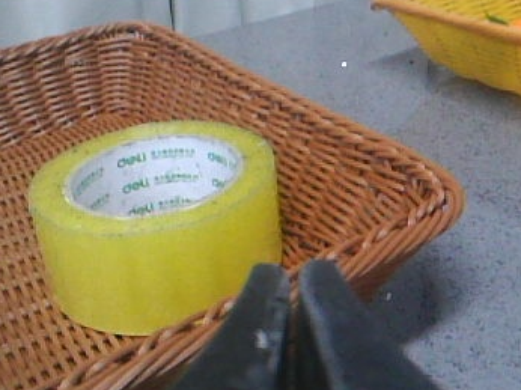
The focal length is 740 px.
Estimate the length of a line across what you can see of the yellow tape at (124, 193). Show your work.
Real span ≈ 10.4 cm
Opposite edges: (43, 258), (275, 190)
Apparent span = √((275 - 43)² + (258 - 190)²) = 242 px
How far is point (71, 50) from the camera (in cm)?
51.5
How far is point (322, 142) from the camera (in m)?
0.368
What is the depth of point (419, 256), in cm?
37.6
